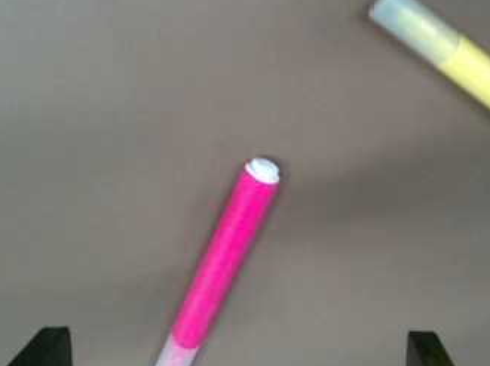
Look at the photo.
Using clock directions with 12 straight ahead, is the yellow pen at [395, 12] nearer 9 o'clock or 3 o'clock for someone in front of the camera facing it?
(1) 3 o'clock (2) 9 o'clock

(2)

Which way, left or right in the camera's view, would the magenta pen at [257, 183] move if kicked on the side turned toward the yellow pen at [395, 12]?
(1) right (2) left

(2)

